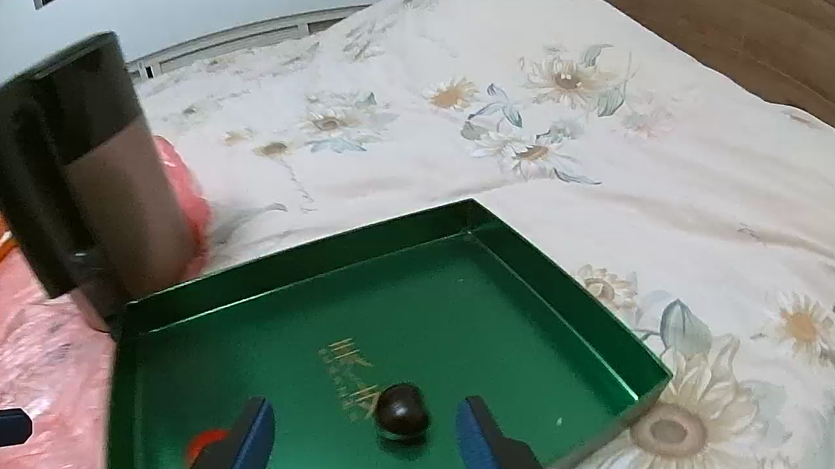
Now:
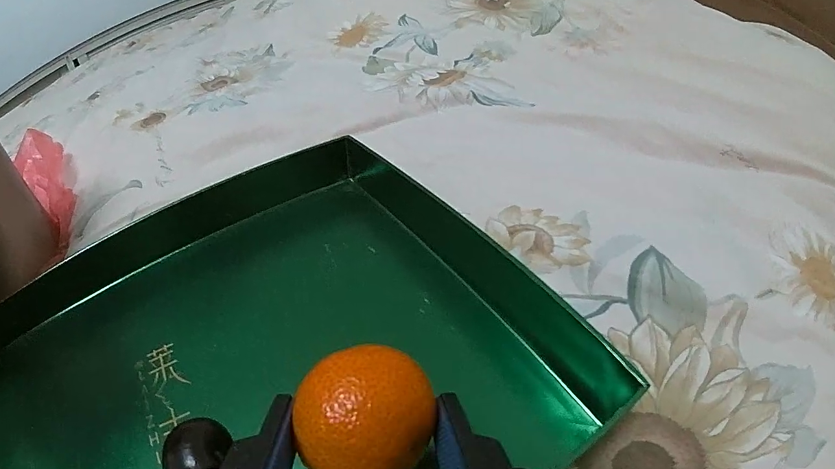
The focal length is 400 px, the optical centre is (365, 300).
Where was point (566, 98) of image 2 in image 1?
[624, 178]
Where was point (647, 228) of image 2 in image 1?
[676, 287]
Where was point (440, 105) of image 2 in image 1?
[530, 177]
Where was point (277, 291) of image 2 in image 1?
[429, 309]
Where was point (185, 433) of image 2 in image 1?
[394, 393]
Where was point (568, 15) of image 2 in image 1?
[628, 99]
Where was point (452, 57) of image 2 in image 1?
[534, 132]
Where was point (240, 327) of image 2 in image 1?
[406, 331]
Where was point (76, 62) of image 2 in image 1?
[149, 70]
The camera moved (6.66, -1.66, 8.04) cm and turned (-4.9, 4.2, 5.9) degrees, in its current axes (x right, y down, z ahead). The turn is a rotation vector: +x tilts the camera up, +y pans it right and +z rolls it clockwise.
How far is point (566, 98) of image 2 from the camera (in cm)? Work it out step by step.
In image 1: (624, 178)
Lens distortion: too large to triangulate
Depth by eye ≈ 27.9 cm
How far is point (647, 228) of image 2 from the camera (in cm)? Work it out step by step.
In image 1: (676, 287)
Lens distortion: too large to triangulate
Depth by eye ≈ 17.4 cm
